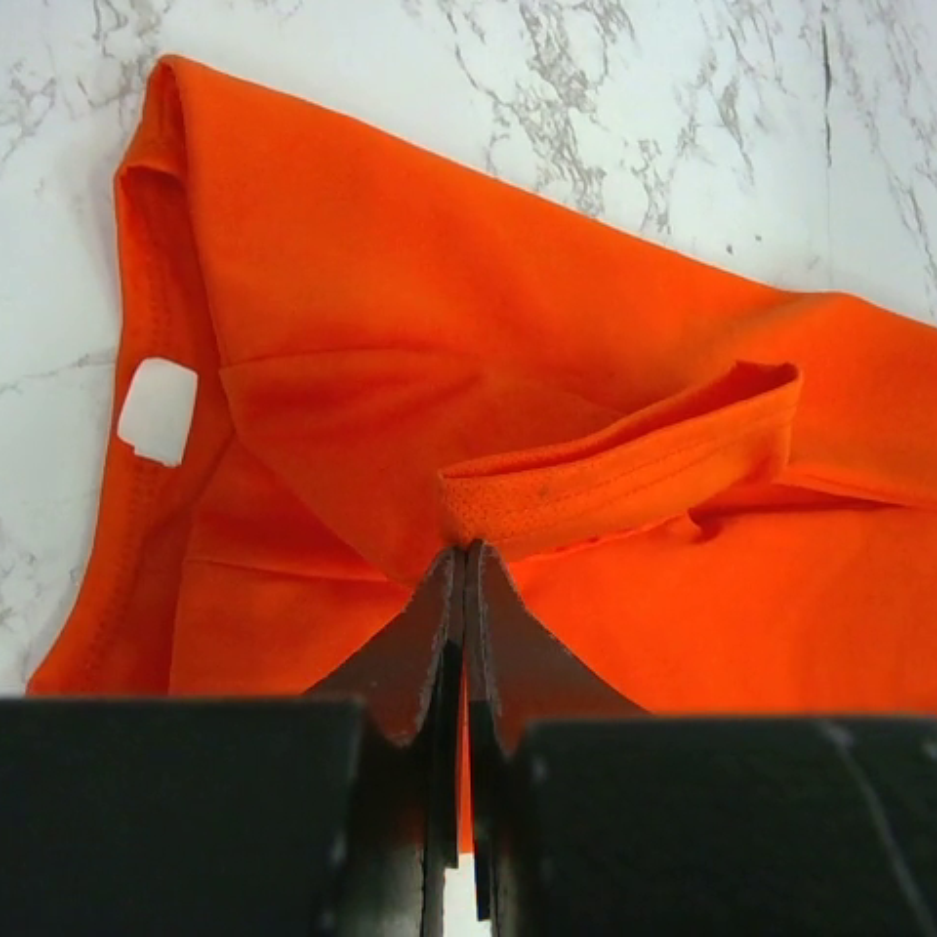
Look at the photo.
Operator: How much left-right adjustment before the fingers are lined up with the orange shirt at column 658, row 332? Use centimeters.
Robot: 7.2 centimeters to the right, roughly.
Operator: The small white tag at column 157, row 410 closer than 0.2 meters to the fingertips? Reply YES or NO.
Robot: YES.
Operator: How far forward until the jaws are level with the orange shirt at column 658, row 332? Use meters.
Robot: 0.145 meters forward.
